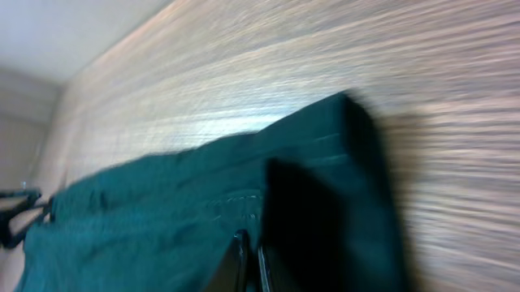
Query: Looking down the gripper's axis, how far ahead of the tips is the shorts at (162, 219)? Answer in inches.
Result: Projected onto the approach axis, the distance from the fingertips to the shorts at (162, 219) comes to 2.7 in.
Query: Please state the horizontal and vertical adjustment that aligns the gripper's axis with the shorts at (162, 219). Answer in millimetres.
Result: The sideways and vertical offset from the gripper's axis to the shorts at (162, 219) is 64 mm to the left and 48 mm down.
